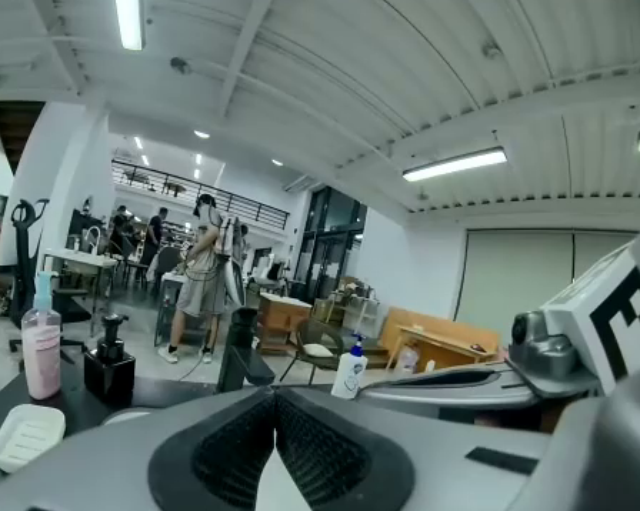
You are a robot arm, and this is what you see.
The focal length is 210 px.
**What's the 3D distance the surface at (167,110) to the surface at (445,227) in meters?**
About 4.57 m, straight-line.

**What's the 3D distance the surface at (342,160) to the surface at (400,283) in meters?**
About 2.54 m, straight-line.

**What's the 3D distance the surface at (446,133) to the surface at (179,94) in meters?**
About 2.98 m, straight-line.

